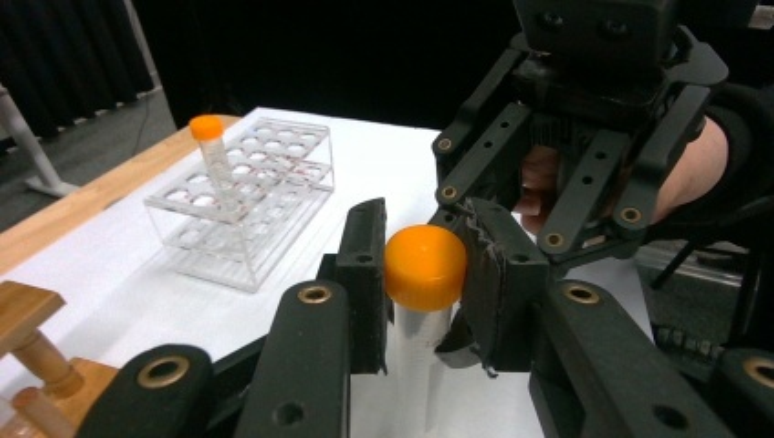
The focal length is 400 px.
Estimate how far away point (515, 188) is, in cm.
18.1
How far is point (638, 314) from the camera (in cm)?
28.9
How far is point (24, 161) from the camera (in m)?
1.737
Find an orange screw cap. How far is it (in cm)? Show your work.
Position in the image: (426, 258)
Edge pixels: (426, 225), (426, 311)
Size in pixels = 311 − 225 = 86 px
Physical size ≈ 2.1 cm
Depth = focal length × physical size / size in pixels = 400 × 2.1 / 86 = 9.8 cm
